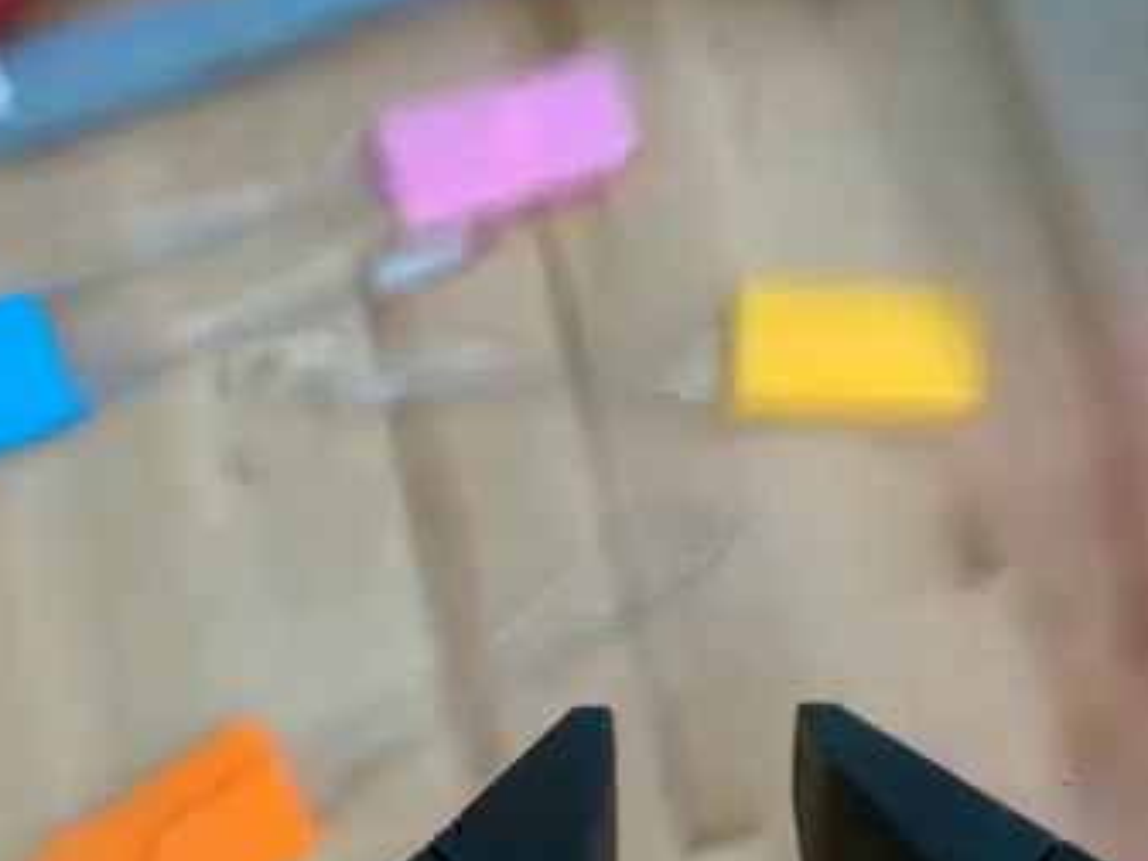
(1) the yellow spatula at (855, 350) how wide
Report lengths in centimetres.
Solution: 3.5
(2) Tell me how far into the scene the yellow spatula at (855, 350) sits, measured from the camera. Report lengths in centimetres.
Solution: 25.9
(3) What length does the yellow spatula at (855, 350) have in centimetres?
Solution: 6.1
